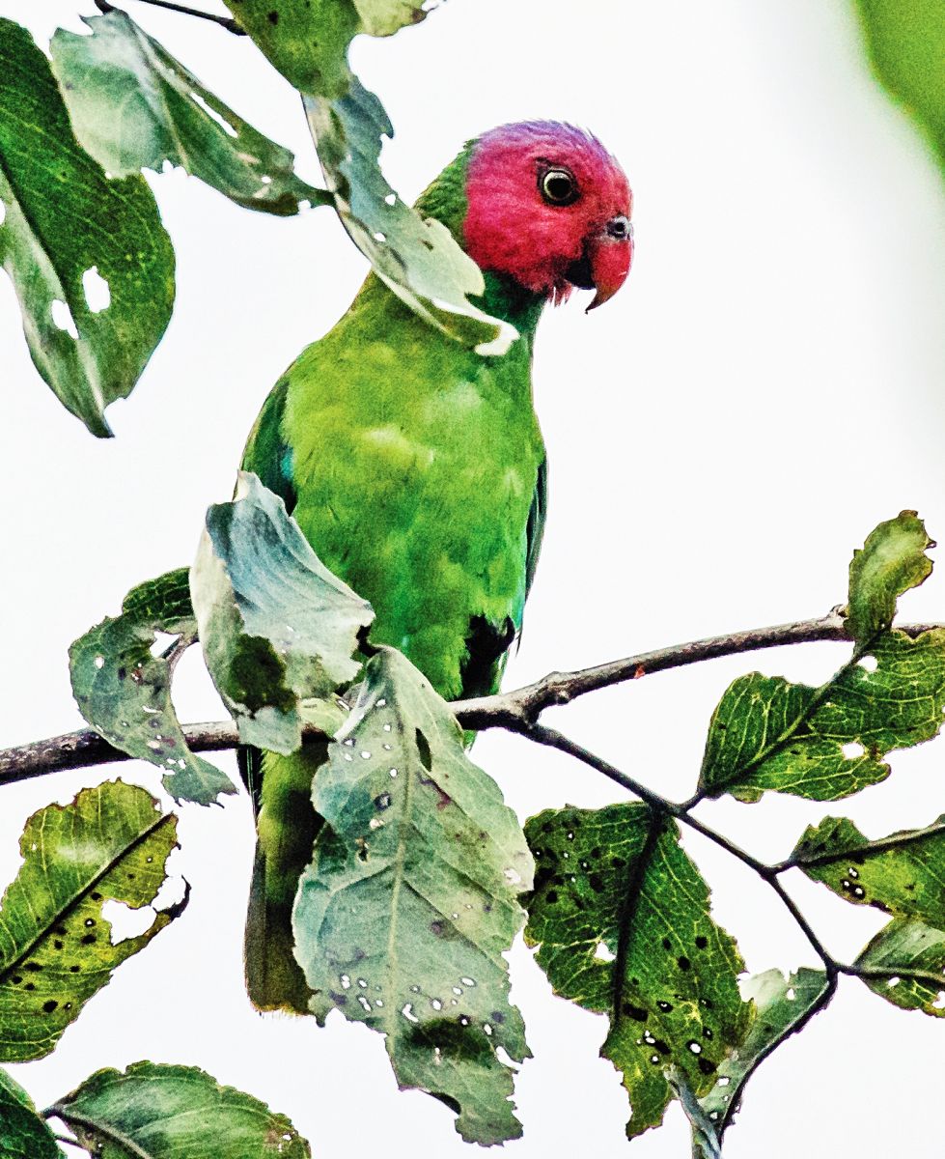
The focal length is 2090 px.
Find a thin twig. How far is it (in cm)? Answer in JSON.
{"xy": [465, 708], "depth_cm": 53.1}
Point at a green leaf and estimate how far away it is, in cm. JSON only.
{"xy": [418, 898], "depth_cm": 46.2}
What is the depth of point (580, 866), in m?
0.526
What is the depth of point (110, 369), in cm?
44.4
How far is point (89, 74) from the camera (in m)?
0.413
